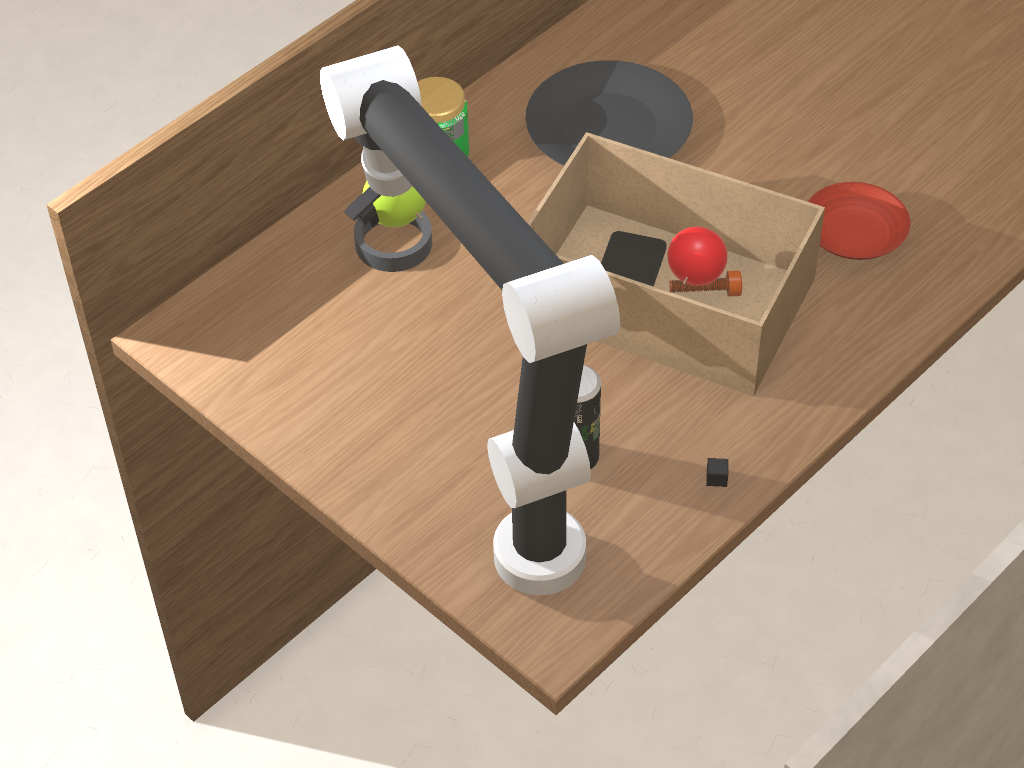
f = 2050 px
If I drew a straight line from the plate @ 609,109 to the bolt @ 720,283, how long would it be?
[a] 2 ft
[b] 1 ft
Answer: [b] 1 ft
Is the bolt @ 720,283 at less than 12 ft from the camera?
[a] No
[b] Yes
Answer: [b] Yes
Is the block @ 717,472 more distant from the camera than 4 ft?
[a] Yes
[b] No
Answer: [a] Yes
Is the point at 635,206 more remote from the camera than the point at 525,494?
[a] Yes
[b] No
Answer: [a] Yes
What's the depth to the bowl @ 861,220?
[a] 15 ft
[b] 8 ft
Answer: [b] 8 ft
